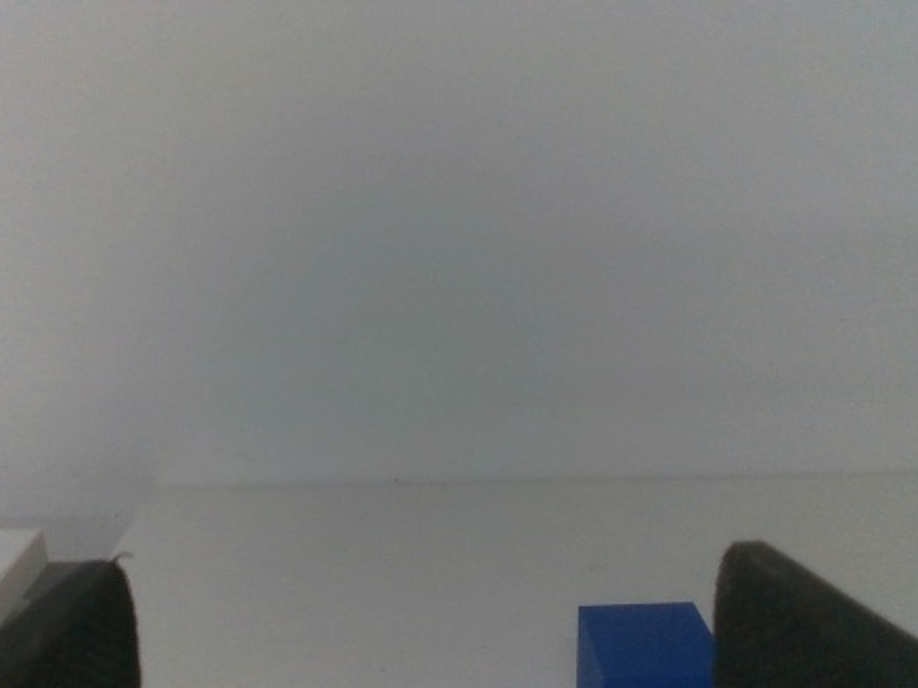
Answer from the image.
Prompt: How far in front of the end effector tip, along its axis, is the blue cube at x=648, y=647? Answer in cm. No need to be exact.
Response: ~22 cm.

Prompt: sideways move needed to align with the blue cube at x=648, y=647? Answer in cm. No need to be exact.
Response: Right by 10 cm.

